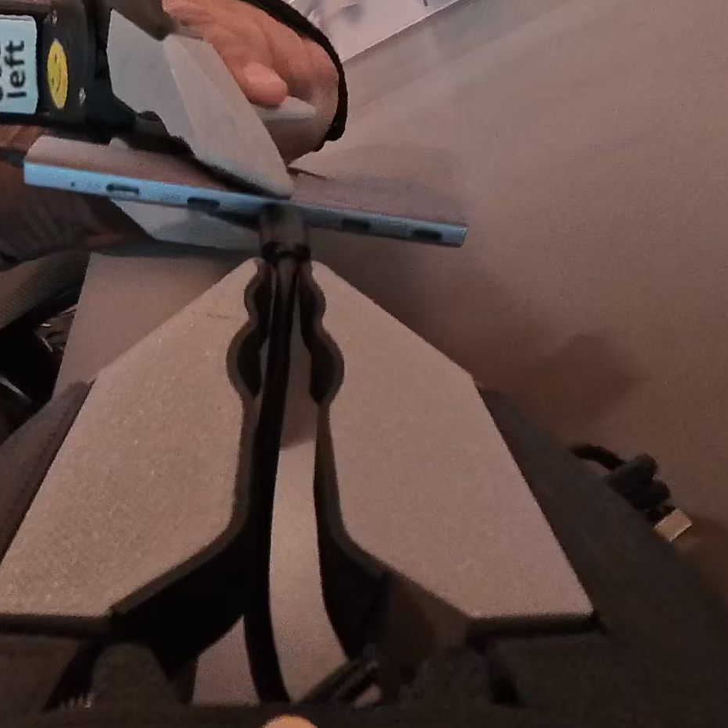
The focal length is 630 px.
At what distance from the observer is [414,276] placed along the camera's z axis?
260mm

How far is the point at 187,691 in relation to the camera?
0.196 m

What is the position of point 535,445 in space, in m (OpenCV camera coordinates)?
(0.022, 0.010, 0.089)

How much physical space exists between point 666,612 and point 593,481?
0.70 inches

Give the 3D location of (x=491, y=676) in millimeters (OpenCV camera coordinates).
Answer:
(11, 29, 64)

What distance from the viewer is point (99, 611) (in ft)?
0.205

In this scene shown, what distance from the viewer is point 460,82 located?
0.324 m

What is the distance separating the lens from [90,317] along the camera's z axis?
0.336 meters

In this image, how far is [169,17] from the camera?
17.8 centimetres

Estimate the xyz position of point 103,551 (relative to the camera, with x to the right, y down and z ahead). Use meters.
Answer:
(-0.030, 0.021, 0.068)

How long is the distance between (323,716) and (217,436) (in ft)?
0.130

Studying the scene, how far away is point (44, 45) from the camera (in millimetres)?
236

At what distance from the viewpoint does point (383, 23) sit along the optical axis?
0.369 metres

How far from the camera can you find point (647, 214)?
0.235 meters
